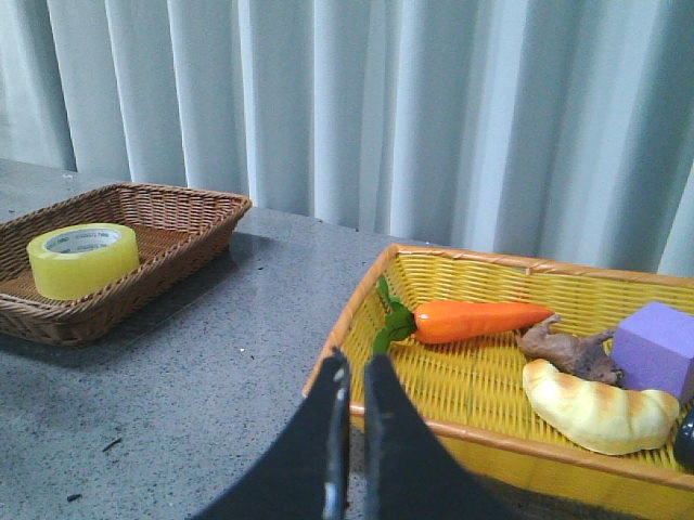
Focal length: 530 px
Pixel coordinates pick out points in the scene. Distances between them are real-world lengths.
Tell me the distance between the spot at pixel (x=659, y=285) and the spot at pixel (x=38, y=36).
The Euclidean distance from the spot at pixel (x=659, y=285) to the spot at pixel (x=38, y=36) measures 1070 mm.
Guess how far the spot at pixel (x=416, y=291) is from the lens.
The distance from the camera to the spot at pixel (x=416, y=291) is 591 mm.
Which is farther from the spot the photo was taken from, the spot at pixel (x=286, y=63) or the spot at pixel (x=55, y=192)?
Depth comparison of the spot at pixel (x=286, y=63) and the spot at pixel (x=55, y=192): the farther is the spot at pixel (x=55, y=192).
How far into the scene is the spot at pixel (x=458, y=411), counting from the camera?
From where the picture was taken, the spot at pixel (x=458, y=411) is about 437 mm away.
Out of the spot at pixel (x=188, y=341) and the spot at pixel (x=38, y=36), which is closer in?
Comparing the spot at pixel (x=188, y=341) with the spot at pixel (x=38, y=36), the nearer to the camera is the spot at pixel (x=188, y=341).
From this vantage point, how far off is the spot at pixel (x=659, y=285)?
From where the picture was taken, the spot at pixel (x=659, y=285) is about 516 mm away.
